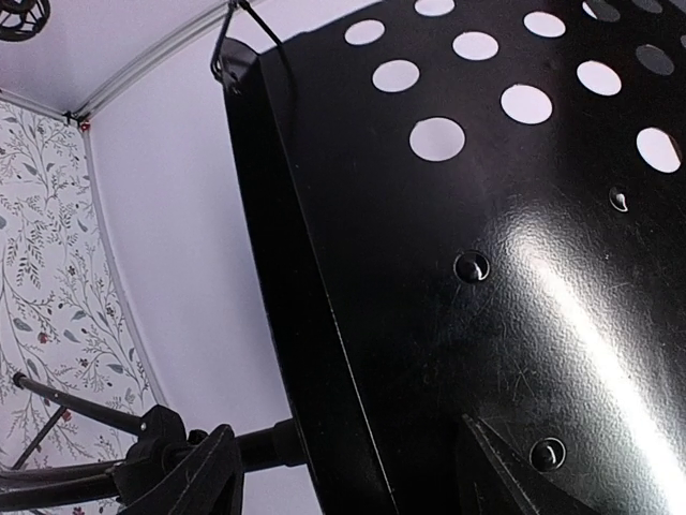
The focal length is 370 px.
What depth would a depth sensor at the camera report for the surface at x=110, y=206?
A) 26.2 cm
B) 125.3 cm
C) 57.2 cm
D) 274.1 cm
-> C) 57.2 cm
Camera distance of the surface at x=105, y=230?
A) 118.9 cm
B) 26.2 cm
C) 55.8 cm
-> C) 55.8 cm
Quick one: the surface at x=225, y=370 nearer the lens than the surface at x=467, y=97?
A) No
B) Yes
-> A) No
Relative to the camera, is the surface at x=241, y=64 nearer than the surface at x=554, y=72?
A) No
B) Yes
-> A) No
